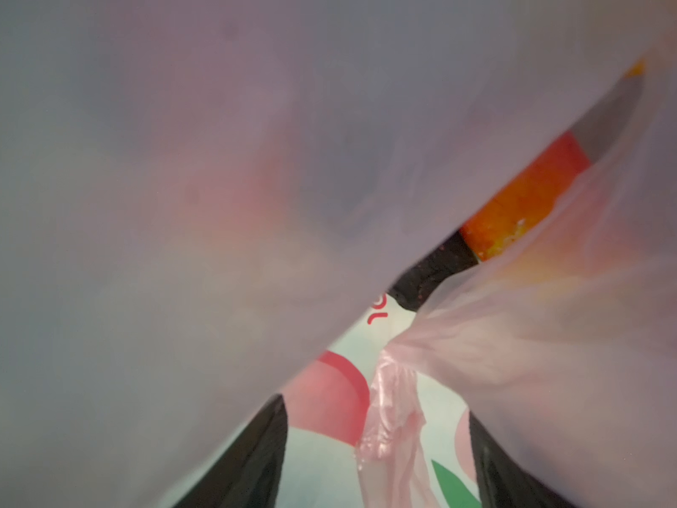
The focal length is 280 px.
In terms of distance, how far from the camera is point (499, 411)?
7.7 centimetres

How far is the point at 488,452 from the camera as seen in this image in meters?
0.065

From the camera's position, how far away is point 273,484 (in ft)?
0.292

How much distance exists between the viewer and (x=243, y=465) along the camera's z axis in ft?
0.235

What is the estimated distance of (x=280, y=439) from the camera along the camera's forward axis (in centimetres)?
9.3

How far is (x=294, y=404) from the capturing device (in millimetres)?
145

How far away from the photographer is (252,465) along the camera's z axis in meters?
0.075

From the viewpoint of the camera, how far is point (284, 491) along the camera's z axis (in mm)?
193
